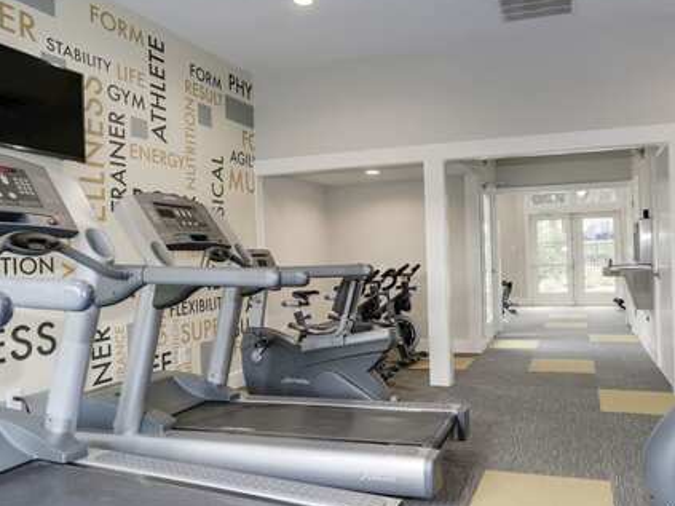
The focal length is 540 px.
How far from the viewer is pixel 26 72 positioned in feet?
10.7

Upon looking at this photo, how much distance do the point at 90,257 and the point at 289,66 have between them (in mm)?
3324

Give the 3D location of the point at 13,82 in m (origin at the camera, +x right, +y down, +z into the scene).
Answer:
(-1.75, -0.93, 3.21)

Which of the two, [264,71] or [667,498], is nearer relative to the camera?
[667,498]

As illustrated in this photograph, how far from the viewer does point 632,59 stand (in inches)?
151

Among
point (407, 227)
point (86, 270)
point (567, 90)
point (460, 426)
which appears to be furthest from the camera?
point (407, 227)

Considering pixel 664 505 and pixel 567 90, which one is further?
pixel 567 90

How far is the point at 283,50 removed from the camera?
457 cm

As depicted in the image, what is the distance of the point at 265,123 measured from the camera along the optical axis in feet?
16.8

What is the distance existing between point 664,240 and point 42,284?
4358mm

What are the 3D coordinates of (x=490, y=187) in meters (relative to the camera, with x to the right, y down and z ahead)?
(1.98, -0.84, 6.74)

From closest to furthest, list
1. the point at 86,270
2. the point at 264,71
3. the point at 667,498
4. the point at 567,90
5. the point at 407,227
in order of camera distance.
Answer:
the point at 667,498, the point at 86,270, the point at 567,90, the point at 264,71, the point at 407,227

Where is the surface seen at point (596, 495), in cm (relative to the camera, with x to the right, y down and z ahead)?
(116, 109, 227)

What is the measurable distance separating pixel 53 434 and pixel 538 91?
384cm

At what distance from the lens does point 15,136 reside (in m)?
3.22

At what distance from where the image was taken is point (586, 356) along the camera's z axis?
5309mm

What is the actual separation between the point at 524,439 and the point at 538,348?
10.2 feet

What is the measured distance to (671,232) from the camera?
3777mm

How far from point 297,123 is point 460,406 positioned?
10.2 ft

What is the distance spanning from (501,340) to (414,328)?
1.73 metres

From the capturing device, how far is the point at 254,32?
426 cm

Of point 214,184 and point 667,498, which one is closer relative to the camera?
point 667,498

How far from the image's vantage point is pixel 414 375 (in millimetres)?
4882
